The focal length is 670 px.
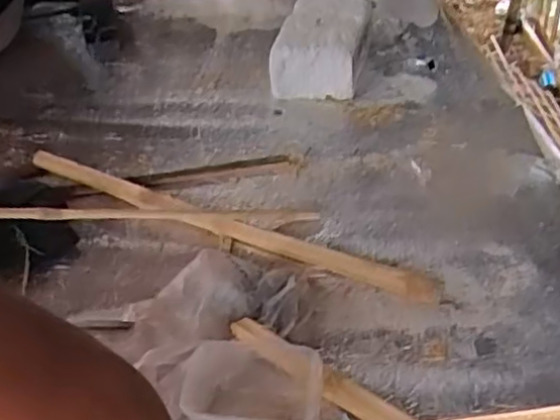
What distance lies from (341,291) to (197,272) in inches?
5.80

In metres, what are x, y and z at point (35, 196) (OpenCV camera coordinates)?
(-0.248, -0.014, 0.687)

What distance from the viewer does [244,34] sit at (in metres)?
1.03

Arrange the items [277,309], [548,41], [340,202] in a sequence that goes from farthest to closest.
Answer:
[548,41] → [340,202] → [277,309]

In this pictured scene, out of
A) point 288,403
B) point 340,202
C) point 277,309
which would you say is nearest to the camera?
point 288,403

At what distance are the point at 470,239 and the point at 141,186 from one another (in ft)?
1.21

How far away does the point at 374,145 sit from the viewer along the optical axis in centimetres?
86.1

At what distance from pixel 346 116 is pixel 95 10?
471mm

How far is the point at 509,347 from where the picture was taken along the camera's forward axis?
600 millimetres

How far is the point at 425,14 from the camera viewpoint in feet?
3.68

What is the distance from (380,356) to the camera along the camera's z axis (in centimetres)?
60.0

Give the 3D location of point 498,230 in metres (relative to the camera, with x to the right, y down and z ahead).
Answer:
(0.234, 0.022, 0.710)

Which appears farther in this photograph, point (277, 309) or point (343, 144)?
point (343, 144)

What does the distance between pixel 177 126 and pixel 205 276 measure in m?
0.32

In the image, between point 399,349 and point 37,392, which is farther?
point 399,349

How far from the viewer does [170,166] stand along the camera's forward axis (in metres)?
0.84

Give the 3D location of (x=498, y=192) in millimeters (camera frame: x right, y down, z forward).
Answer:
(253, -20, 765)

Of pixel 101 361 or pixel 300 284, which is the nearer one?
pixel 101 361

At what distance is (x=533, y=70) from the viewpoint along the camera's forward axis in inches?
79.71

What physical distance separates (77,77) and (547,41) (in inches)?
71.07

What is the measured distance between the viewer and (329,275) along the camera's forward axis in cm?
67.9

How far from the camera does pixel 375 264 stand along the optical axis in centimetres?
68.2

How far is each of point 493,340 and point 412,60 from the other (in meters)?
0.53
